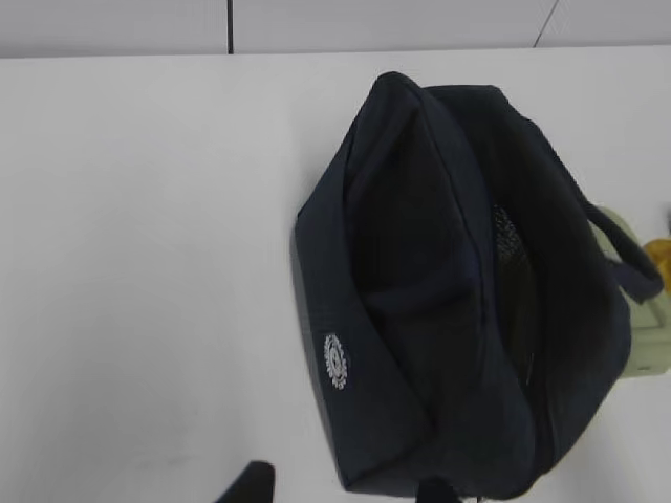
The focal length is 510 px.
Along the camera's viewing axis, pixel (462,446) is 0.24 meters out.
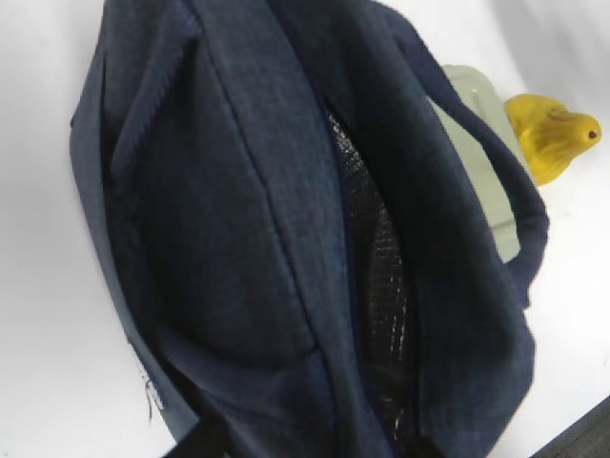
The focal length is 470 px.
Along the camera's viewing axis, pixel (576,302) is 0.40 meters out.
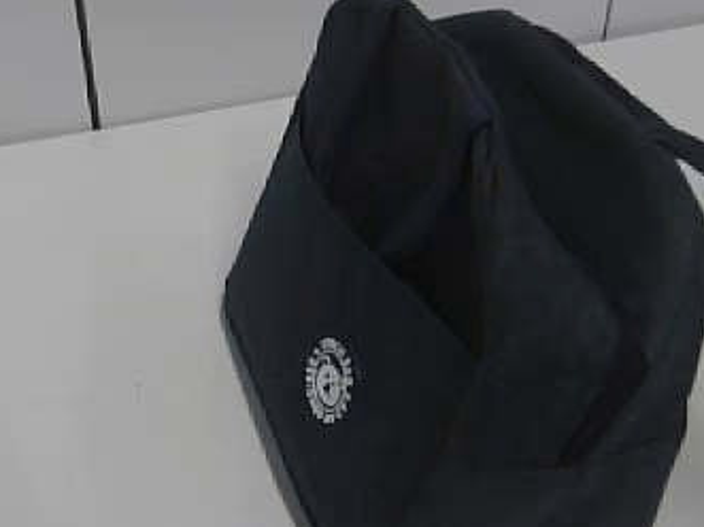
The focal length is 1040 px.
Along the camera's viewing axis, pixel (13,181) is 0.62 meters out.
